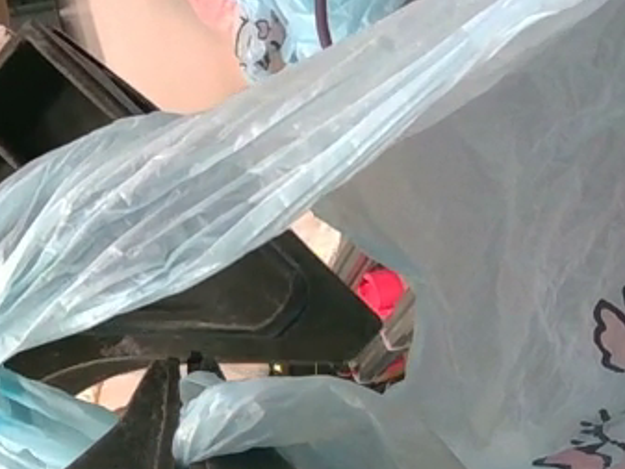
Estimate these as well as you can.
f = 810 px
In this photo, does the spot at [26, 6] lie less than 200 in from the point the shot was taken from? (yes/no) Yes.
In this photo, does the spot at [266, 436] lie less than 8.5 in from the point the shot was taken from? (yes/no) Yes.
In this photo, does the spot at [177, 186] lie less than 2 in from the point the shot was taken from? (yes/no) No.
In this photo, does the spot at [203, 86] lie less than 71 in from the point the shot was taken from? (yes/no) No.
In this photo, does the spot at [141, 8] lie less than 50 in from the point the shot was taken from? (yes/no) No.
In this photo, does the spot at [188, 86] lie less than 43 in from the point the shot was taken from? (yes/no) No.
